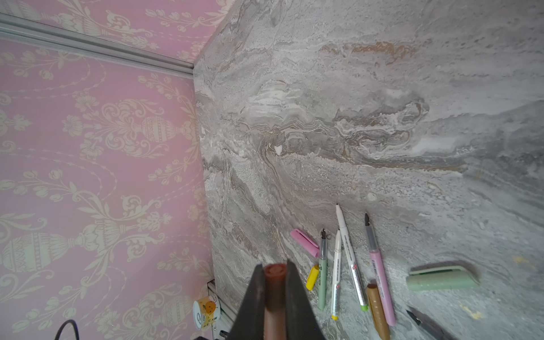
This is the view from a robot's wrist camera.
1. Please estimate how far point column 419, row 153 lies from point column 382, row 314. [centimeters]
approx. 18.4cm
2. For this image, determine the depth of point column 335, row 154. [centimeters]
approx. 27.1cm
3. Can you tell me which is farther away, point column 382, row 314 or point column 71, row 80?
point column 71, row 80
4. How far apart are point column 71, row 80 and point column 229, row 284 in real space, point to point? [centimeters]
approx. 67.2cm
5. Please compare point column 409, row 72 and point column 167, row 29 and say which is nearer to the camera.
point column 409, row 72
